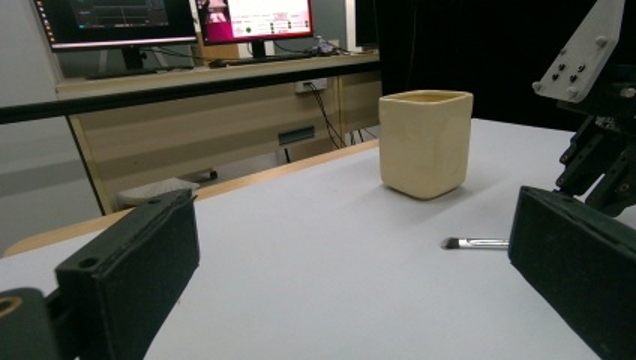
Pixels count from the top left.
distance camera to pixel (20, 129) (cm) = 106.8
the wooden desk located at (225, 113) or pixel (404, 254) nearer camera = pixel (404, 254)
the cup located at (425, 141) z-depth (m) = 0.334
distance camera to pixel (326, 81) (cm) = 166.0
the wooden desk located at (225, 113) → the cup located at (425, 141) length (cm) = 126.2
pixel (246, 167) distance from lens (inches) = 95.1
